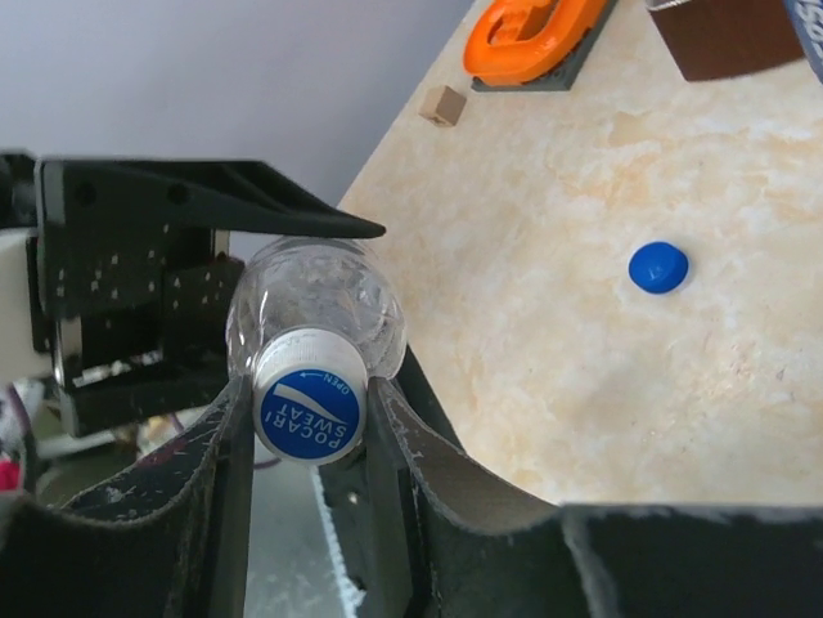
Which direction should the blue cap @ (660,263) be pushed, away from the camera or toward the camera, so it ends up the same distance from the lens as the labelled bottle @ (307,354)? Answer: Toward the camera.
Viewing this image upside down (turned, not mirrored), which side of the labelled bottle @ (307,354) is the blue cap @ (660,263) on, left or right? Answer: Left.
Suppose a caption reads 'the blue cap @ (660,263) appears on the right side of the labelled bottle @ (307,354)'. Is the caption in error? Answer: No.
Would an on-camera flash light the labelled bottle @ (307,354) less strongly than the blue cap @ (660,263)? Answer: No.
